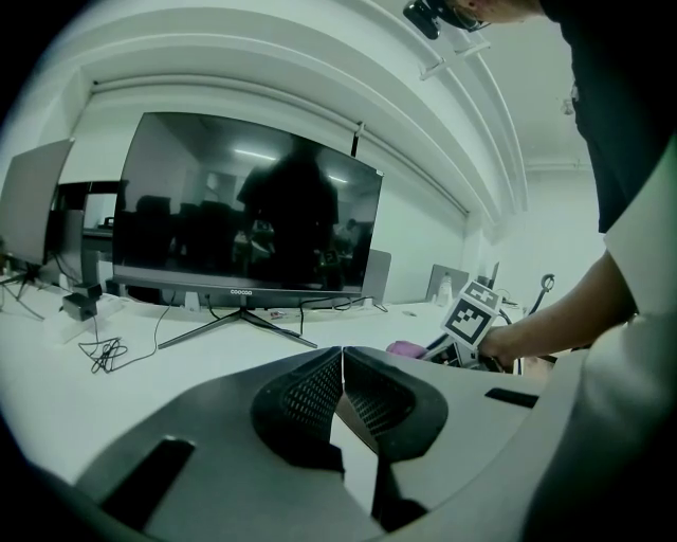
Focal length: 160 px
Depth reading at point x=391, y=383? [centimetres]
6.4 cm

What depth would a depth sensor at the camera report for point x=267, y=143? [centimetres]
25.1 cm

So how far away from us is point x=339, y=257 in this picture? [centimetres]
38.8 cm

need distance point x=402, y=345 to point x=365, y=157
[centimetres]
99.9 cm

